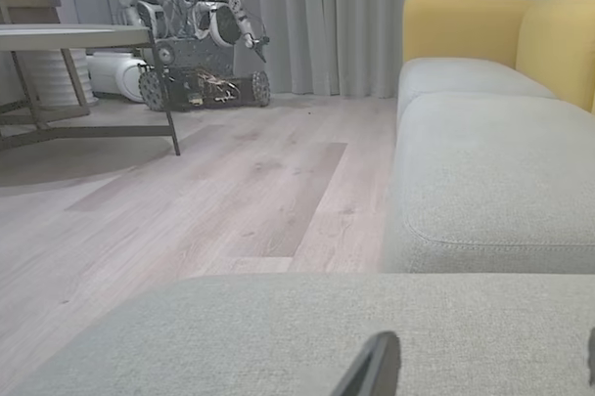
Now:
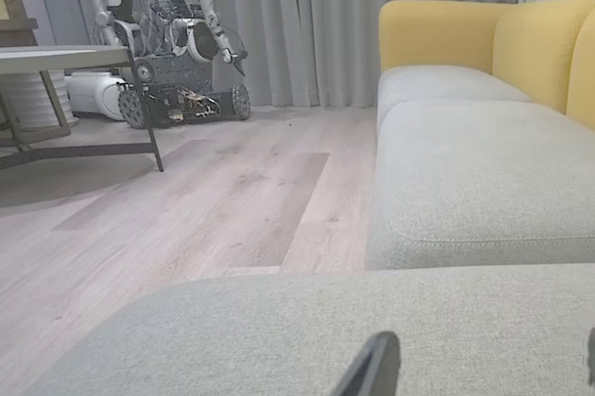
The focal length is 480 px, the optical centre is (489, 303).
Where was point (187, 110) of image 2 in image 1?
[206, 95]
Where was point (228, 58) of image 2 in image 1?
[250, 43]
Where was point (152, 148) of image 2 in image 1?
[169, 131]
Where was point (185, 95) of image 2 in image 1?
[205, 79]
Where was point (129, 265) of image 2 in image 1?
[140, 250]
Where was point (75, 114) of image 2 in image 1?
[95, 94]
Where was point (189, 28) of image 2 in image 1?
[212, 12]
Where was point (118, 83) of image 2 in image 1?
[139, 65]
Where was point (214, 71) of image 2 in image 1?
[235, 56]
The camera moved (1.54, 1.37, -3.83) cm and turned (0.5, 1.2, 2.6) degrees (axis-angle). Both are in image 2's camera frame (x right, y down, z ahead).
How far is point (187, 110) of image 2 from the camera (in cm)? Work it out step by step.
Match in image 1: (206, 95)
Lens distortion: too large to triangulate
Depth ~ 270.4 cm
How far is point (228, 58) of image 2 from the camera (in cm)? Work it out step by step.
Match in image 1: (250, 43)
Lens distortion: too large to triangulate
Depth ~ 279.7 cm
